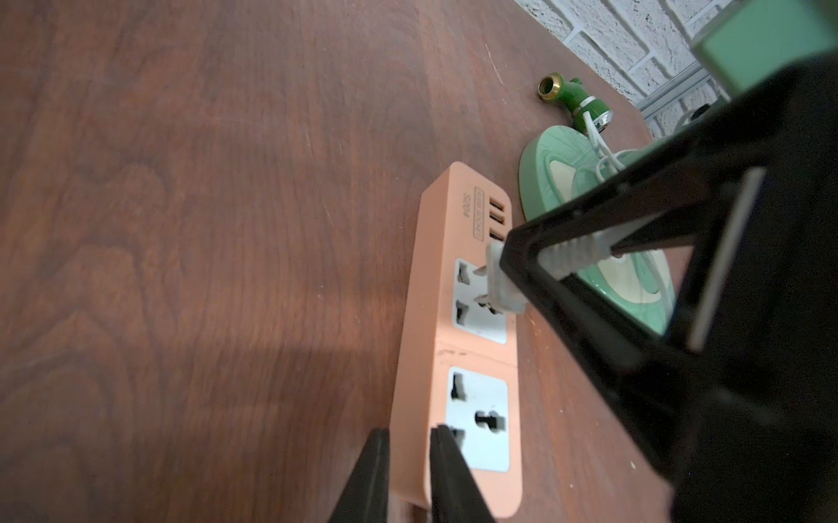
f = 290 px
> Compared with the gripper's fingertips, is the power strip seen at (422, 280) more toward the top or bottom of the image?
The power strip seen at (422, 280) is nearer the top of the image than the gripper's fingertips.
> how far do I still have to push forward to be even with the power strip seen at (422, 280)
That'd be 63 mm.
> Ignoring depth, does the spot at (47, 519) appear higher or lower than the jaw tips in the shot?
In the shot, the spot at (47, 519) appears lower than the jaw tips.
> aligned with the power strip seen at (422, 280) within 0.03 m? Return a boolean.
true
